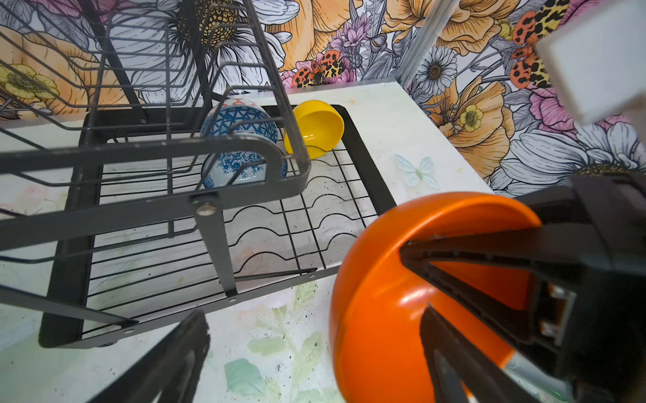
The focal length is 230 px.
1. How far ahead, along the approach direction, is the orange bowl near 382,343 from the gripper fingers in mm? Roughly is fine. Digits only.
30
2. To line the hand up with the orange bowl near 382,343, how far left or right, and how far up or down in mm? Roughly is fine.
46 to the right / 61 down
